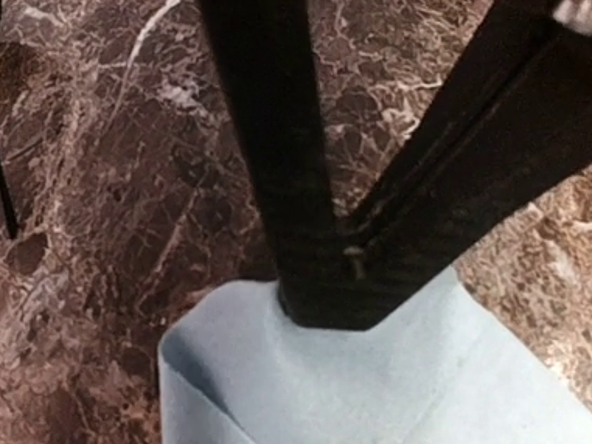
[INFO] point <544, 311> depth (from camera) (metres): 0.13
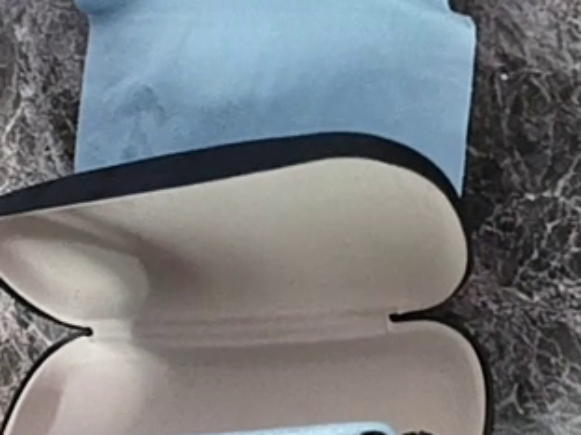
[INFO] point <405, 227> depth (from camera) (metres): 0.14
